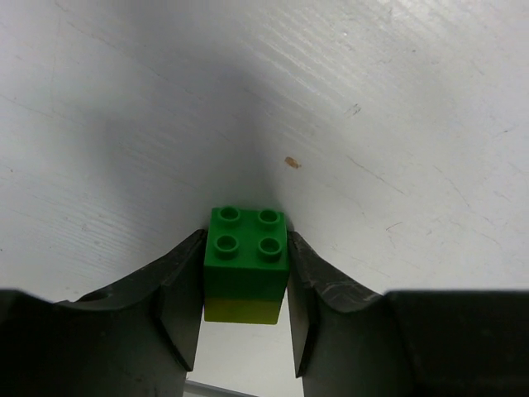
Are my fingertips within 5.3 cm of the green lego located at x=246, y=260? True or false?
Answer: True
